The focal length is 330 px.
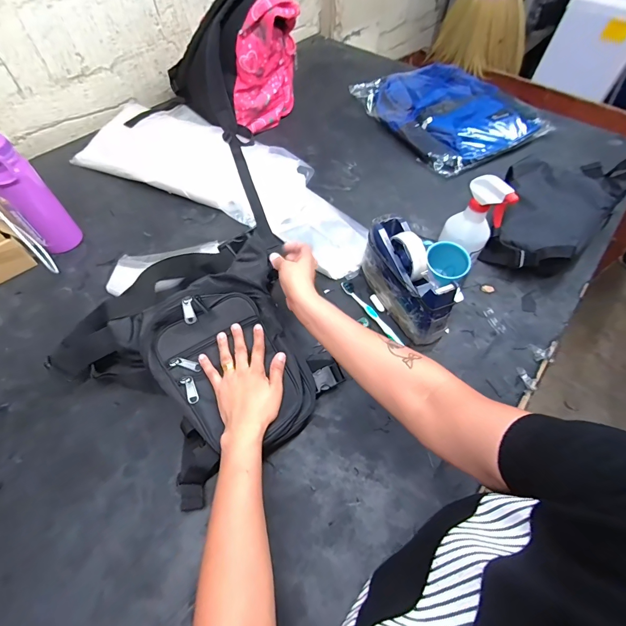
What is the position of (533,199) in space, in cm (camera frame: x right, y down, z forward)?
(45.7, -23.6, 67.6)

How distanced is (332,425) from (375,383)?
0.14 meters

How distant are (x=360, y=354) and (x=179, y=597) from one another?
35.5cm

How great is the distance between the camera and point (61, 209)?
636 millimetres

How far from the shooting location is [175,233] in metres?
0.70

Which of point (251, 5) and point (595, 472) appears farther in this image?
point (251, 5)

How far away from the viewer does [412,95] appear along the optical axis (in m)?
0.91

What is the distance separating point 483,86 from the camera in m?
0.93

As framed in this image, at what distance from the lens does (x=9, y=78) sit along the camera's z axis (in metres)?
0.77

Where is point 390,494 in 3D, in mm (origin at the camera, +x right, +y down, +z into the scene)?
(104, 243, 436)

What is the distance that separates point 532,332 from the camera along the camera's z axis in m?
0.57

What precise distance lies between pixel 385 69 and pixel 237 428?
4.074 ft

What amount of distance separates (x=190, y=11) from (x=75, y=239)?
0.79m

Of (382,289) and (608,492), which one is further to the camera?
(382,289)

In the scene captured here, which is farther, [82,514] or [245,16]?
[245,16]

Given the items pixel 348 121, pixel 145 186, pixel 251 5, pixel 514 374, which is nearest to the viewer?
pixel 514 374

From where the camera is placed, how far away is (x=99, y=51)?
33.82 inches

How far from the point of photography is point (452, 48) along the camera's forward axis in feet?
5.10

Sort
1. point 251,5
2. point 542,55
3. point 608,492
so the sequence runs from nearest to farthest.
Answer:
point 608,492, point 251,5, point 542,55

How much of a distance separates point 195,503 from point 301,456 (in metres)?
0.15

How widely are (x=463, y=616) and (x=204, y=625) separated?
0.21m

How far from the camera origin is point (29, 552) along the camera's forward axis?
0.40m

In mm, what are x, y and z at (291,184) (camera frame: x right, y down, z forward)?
(-49, -290, 738)
